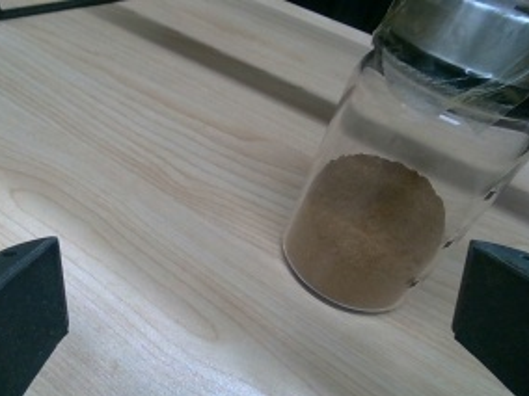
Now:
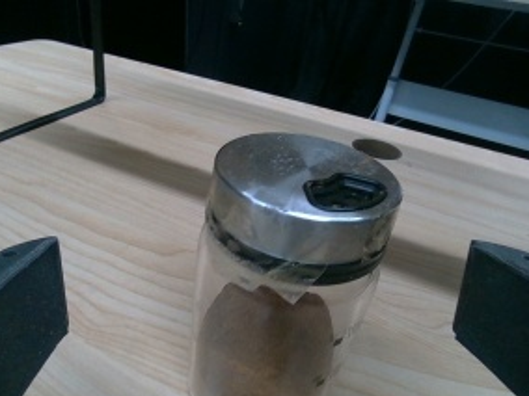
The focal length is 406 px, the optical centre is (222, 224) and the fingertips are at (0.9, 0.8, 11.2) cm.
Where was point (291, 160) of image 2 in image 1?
out of view
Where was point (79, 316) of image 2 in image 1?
[165, 177]
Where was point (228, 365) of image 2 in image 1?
[339, 226]
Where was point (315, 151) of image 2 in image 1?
out of view
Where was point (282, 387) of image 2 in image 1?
[394, 252]
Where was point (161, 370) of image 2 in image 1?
[251, 235]
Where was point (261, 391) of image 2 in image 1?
[371, 254]
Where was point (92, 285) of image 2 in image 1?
[174, 153]
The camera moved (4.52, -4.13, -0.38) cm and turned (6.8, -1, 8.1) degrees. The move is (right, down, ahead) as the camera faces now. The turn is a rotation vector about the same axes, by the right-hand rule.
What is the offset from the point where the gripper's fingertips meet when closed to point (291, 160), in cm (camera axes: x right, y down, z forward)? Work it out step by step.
In image 1: out of view, so can't triangulate
Depth by eye ≈ 11.9 cm
Right of the camera = (x − centre x) × depth / focal length = (291 − 222) × 11.9 / 406 = 2.0 cm
Down from the camera = (y − centre y) × depth / focal length = (160 − 224) × 11.9 / 406 = -1.9 cm
Offset = (right, down, depth) − fingertips = (2.0, -1.9, 11.9) − (0.9, 0.8, 11.2) = (1.1, -2.7, 0.7) cm
Between the fingers? no
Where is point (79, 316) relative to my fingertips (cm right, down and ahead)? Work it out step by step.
In image 1: (165, 177)
Lens distortion: small
Corrected for the turn = (165, 177) rotated by (-6.8, 1, -8.1) degrees = (170, 233)
Shift in x = 170 − 79 = 91 px
Pixels from centre = 170 − 222 = -52 px
Depth = (focal length × move right − pixels from centre × move ahead) / shift = (406 × 4.52 − (-52) × (-0.38)) / 91 = (1835.12 − 19.76) / 91 = 1815.36 / 91 = 19.9 cm
Right of the camera = (x − centre x) × depth / focal length = (79 − 222) × 19.9 / 406 = -7.0 cm
Down from the camera = (y − centre y) × depth / focal length = (316 − 224) × 19.9 / 406 = 4.5 cm
Offset = (right, down, depth) − fingertips = (-7.0, 4.5, 19.9) − (0.9, 0.8, 11.2) = (-7.9, 3.7, 8.7) cm
Between the fingers? no
